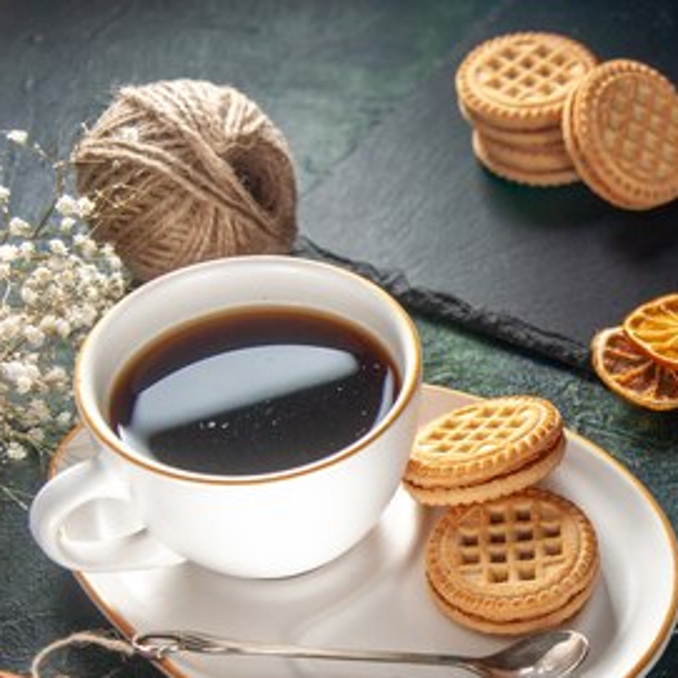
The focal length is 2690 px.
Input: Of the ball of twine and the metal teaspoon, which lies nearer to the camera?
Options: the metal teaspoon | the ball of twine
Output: the metal teaspoon
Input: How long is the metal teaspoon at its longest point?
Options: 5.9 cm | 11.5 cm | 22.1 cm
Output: 11.5 cm
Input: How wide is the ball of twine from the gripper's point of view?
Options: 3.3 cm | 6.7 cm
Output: 6.7 cm
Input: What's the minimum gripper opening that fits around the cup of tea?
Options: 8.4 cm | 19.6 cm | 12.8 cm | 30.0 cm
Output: 8.4 cm
